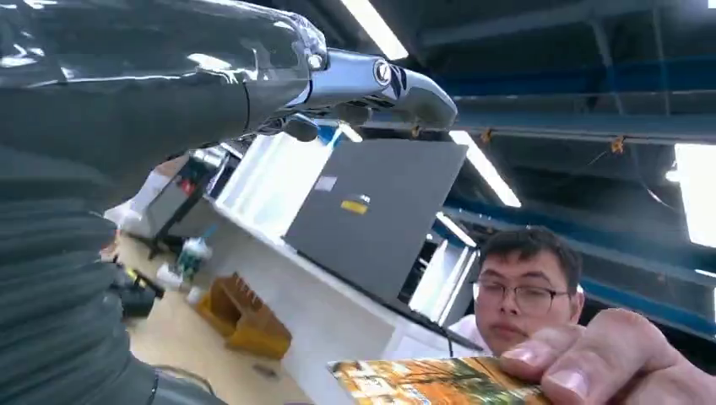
Input: What depth does the camera see point <127, 299> at?
[A] 415 mm
[B] 610 mm
[C] 283 mm
[D] 193 mm
Output: B
